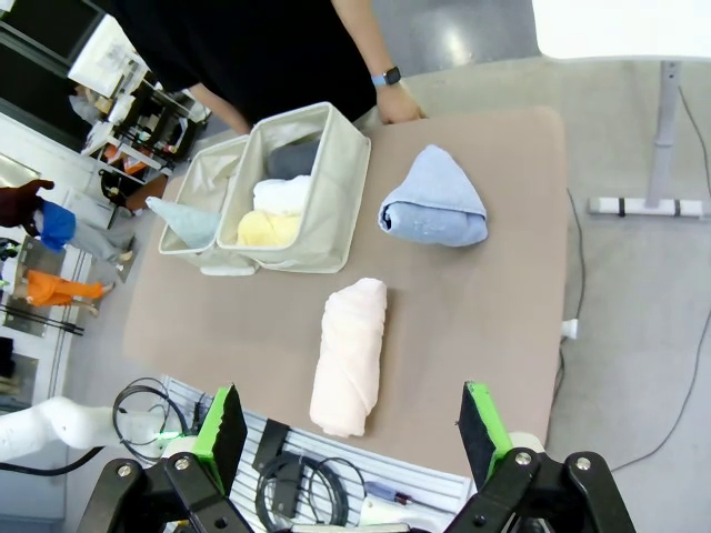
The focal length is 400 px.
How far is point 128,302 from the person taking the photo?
3072 mm

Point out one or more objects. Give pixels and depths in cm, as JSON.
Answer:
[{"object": "light blue towel", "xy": [434, 204], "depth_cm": 51.3}, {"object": "pale pink towel", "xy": [350, 355], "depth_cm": 58.0}, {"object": "dark grey towel", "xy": [290, 161], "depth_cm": 77.5}, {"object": "white towel", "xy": [283, 194], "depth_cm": 73.7}, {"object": "yellow towel", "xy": [266, 228], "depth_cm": 74.8}]

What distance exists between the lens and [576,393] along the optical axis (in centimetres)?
119.9

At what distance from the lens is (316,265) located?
0.710m

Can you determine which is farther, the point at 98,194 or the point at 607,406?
the point at 98,194

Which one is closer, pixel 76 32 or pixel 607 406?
pixel 607 406

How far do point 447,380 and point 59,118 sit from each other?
4860 mm

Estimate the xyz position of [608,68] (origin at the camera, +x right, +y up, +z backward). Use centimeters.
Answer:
(115.0, 94.0, -142.2)

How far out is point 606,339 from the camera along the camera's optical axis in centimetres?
119.4

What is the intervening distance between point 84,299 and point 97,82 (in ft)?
6.785

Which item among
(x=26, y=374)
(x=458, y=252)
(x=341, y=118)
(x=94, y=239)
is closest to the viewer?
(x=458, y=252)

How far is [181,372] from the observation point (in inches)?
35.40

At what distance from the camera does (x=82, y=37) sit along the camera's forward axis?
3.191 metres

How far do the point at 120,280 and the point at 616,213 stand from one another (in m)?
3.750

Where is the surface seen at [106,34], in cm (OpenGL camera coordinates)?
(-217.4, 207.5, -258.0)

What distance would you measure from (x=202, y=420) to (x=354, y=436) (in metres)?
0.602

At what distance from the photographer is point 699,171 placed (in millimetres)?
1112

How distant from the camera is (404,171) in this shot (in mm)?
713
